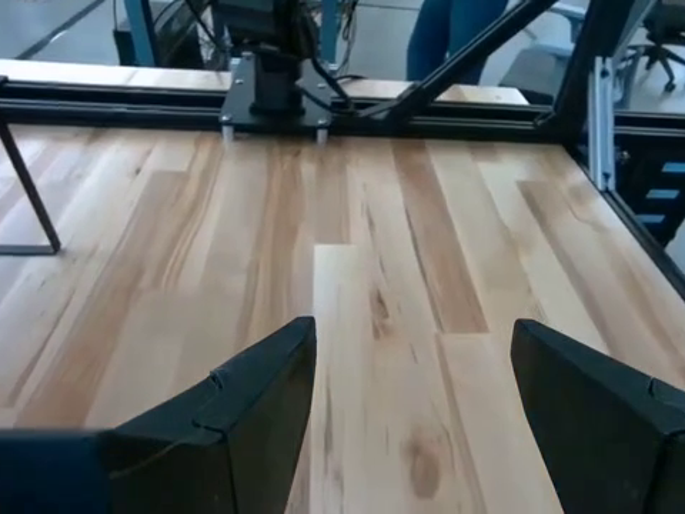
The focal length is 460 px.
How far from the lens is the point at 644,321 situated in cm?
35.1

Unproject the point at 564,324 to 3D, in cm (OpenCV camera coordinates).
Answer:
(17.4, 5.3, 34.7)

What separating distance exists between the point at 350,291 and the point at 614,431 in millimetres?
302

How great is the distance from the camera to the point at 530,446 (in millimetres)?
274

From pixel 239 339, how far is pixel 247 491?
0.27 metres

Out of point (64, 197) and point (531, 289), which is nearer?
point (531, 289)

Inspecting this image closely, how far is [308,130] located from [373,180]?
0.347ft

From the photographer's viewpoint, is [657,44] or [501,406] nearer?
[501,406]

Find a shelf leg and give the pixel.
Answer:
(7, 143)

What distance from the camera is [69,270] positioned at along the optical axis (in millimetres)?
373

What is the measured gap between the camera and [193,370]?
1.012ft

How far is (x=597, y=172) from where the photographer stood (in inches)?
19.76

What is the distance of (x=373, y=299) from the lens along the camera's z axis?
36.2 centimetres

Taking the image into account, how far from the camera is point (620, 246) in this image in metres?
0.42

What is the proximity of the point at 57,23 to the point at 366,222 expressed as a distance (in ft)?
11.05

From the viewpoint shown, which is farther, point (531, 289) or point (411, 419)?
point (531, 289)

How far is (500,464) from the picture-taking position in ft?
0.87

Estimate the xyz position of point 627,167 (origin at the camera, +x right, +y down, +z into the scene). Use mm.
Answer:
(380, -119, 585)
